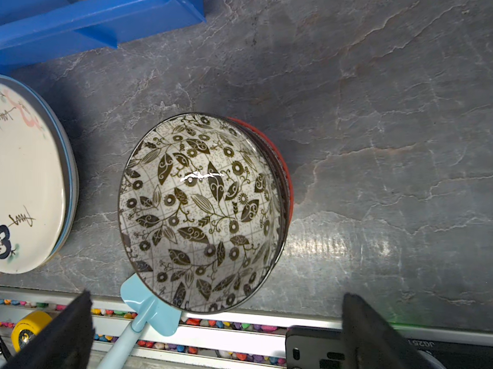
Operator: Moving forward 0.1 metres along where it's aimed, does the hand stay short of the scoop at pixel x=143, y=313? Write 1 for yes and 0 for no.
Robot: 1
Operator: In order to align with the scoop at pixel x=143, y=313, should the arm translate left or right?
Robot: left
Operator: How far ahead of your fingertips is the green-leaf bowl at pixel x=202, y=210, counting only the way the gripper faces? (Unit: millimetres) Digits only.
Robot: 125
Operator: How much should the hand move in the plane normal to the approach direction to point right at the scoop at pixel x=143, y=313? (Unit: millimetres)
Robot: left: 76 / down: 204
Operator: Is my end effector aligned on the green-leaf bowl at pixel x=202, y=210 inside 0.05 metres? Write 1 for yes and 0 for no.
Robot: 0
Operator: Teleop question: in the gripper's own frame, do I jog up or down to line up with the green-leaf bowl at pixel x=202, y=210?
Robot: down
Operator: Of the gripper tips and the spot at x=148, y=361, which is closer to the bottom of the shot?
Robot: the spot at x=148, y=361
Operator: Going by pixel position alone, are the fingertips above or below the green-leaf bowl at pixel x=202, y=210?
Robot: below
